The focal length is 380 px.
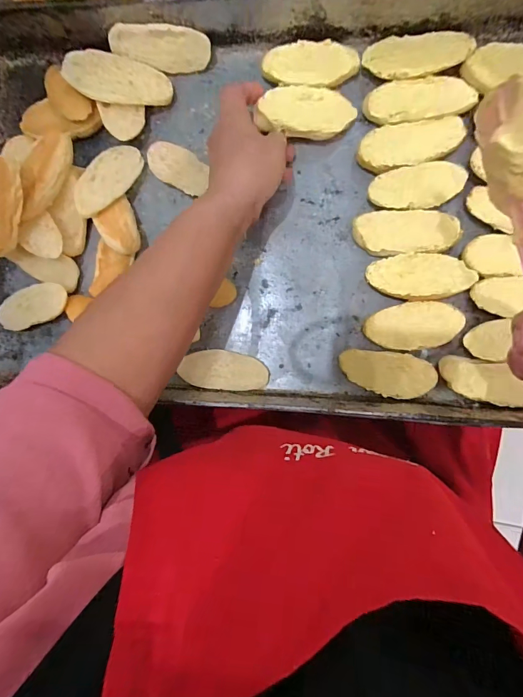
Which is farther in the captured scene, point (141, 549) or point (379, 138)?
point (379, 138)

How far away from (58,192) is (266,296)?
231mm

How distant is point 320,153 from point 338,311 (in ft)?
0.529

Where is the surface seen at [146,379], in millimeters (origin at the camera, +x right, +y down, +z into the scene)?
(-81, 22, 267)

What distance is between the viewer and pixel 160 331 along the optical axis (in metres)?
0.268

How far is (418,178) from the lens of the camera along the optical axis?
361mm

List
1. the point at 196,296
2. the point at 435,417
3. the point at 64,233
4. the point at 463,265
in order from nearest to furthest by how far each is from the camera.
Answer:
1. the point at 196,296
2. the point at 435,417
3. the point at 463,265
4. the point at 64,233

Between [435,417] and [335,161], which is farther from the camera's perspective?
[335,161]

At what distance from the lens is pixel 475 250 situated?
1.186ft

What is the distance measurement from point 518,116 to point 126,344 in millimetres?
256

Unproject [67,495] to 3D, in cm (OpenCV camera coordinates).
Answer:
(-9.9, 7.5, 19.5)

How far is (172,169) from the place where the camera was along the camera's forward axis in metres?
0.385

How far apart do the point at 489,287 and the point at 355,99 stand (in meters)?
0.228

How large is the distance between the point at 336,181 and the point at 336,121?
54 millimetres

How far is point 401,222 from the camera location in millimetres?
365

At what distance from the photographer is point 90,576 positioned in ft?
0.482

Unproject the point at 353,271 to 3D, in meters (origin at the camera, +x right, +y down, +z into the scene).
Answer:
(0.094, -0.079, 0.389)

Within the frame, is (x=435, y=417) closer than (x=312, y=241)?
Yes

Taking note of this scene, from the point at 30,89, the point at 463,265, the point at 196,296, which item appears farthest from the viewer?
the point at 30,89

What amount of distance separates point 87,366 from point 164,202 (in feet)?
0.779

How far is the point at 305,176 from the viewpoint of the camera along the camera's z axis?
390 mm

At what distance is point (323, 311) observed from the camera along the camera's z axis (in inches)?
15.47

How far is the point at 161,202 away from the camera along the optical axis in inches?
16.07
